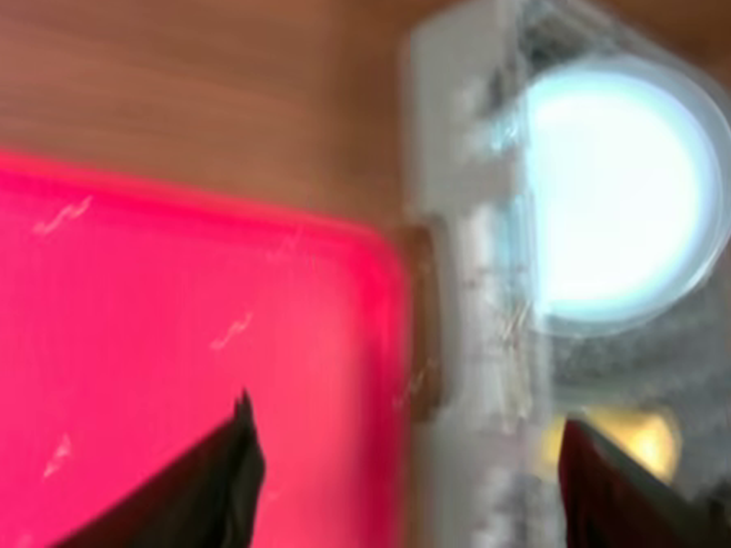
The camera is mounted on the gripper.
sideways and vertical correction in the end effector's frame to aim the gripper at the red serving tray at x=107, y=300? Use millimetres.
160 mm left and 71 mm down.
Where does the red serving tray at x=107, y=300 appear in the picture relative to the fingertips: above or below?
Above.
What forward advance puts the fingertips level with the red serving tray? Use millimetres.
167 mm.
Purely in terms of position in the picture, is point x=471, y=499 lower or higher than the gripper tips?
Lower.
